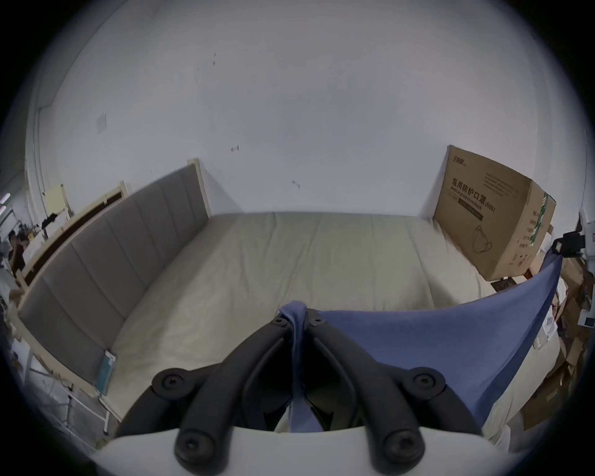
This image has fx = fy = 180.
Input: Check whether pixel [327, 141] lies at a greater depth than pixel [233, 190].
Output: nope
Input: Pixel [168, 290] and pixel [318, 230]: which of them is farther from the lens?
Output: pixel [318, 230]
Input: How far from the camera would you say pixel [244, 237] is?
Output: 830 mm
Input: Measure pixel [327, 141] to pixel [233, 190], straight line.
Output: 613 mm
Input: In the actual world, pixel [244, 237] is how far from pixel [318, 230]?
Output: 357 mm
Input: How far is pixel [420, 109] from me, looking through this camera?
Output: 630 mm
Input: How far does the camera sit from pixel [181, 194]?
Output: 771 mm
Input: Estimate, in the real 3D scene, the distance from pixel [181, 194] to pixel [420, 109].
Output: 1364 mm
